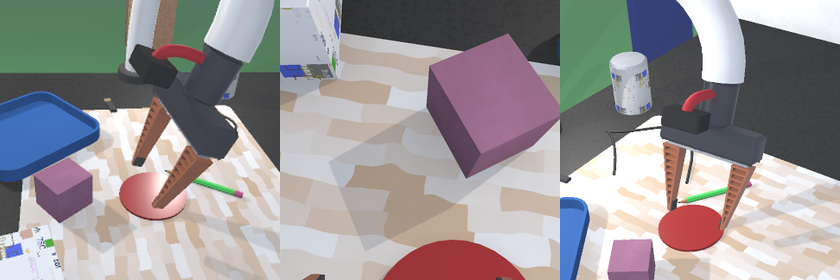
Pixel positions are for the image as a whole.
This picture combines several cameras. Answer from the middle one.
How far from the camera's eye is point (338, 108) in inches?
9.16

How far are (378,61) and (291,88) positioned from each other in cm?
6.7

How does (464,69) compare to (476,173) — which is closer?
(464,69)

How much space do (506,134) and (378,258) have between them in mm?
106

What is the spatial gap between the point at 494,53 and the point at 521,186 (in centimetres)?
8.8

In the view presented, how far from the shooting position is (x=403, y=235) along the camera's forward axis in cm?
20.2

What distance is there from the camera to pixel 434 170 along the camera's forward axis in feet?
0.713

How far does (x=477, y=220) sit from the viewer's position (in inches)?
8.10

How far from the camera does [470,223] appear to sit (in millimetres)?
205

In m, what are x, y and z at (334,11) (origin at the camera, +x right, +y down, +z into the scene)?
(-0.062, -0.094, 0.237)

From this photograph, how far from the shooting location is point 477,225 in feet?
0.672

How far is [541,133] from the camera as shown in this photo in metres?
0.196

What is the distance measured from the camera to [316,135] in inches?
8.87

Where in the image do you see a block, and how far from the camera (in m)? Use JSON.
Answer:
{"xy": [489, 103], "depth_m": 0.177}

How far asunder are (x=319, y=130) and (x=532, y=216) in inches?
6.06

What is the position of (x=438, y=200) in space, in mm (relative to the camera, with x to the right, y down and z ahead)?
(12, 39, 210)
